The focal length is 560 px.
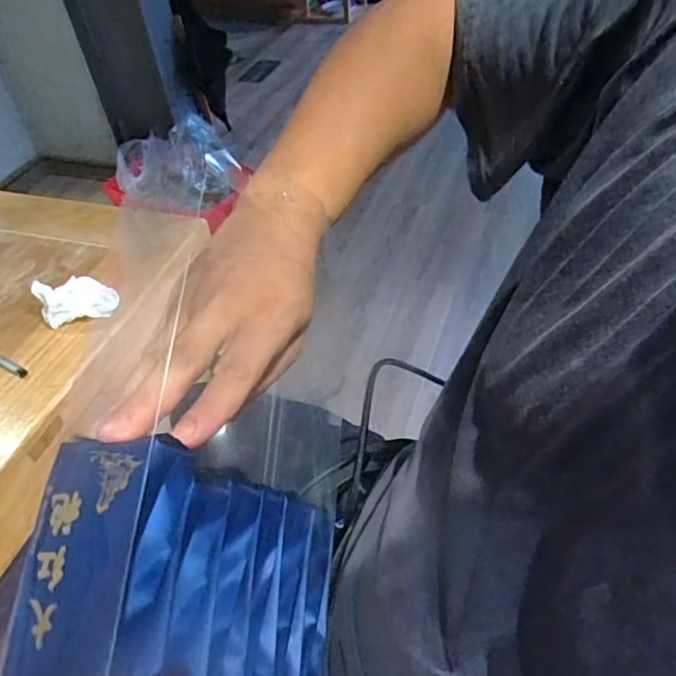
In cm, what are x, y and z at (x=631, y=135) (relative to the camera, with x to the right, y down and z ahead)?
(13.2, -9.1, 26.1)

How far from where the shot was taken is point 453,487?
0.311 meters

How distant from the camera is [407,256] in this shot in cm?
200.5

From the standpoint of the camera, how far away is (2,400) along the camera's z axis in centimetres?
56.1

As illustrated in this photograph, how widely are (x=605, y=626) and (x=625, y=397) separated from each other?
3.23 inches

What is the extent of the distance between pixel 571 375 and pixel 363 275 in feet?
5.463

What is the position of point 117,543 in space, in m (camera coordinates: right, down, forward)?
(-0.081, 0.076, 0.199)

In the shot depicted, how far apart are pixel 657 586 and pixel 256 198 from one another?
0.275 m

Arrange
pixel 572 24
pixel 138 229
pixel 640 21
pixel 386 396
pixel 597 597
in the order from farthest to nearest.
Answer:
1. pixel 386 396
2. pixel 138 229
3. pixel 572 24
4. pixel 640 21
5. pixel 597 597

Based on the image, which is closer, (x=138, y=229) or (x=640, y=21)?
(x=640, y=21)

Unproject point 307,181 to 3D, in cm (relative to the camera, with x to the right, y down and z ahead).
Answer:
(-1.9, -9.4, 34.5)

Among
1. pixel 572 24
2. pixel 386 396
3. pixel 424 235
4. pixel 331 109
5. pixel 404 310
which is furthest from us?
pixel 424 235

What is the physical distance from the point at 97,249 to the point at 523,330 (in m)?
0.640

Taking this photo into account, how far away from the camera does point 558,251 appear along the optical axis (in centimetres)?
28.3

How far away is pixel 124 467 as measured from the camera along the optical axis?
211mm

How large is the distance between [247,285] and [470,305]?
1.566 meters

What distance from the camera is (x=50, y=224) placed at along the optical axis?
2.662ft

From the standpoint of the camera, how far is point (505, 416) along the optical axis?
0.922 ft

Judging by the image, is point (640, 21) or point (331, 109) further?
point (331, 109)

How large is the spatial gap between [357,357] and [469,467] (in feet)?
4.270

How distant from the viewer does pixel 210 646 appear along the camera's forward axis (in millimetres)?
231

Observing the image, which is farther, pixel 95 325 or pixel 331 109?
pixel 95 325

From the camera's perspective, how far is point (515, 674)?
0.243m
